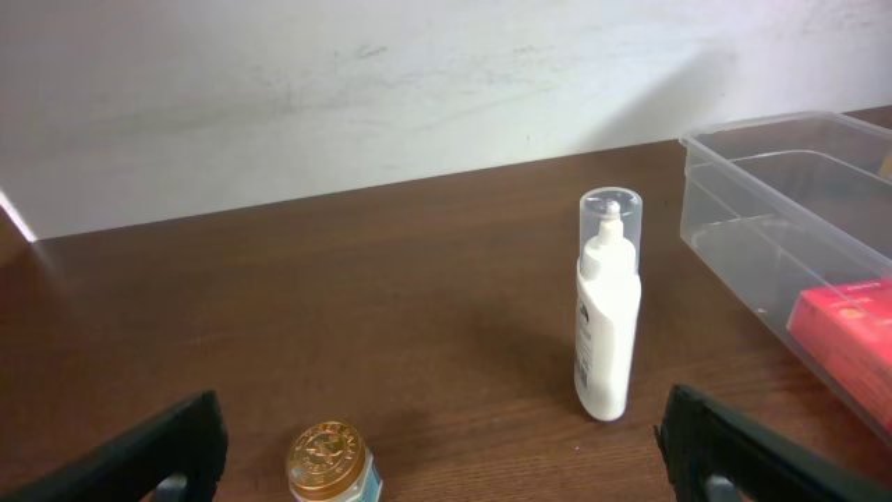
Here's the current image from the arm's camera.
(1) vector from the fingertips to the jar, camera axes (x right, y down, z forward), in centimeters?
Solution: -5.6, 7.0, 12.4
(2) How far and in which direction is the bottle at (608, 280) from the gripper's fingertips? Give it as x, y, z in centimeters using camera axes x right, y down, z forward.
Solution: 8.1, -1.9, 12.9
